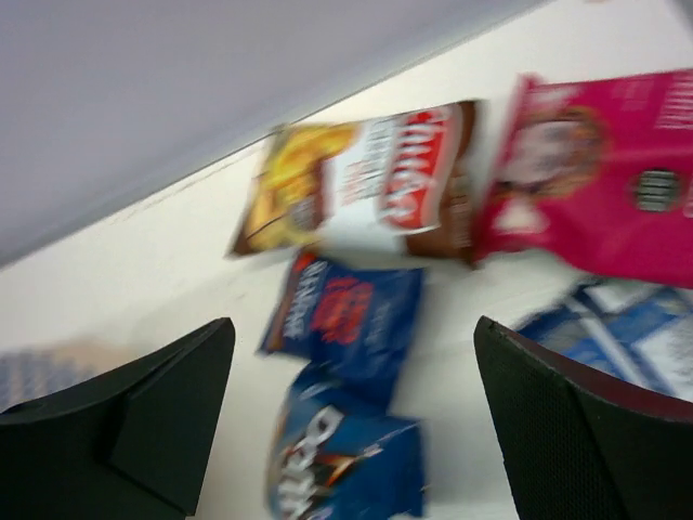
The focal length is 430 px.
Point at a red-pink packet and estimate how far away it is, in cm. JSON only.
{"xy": [592, 189], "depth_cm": 31.9}
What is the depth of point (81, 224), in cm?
70.2
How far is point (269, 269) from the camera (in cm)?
52.1
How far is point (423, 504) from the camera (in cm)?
28.0
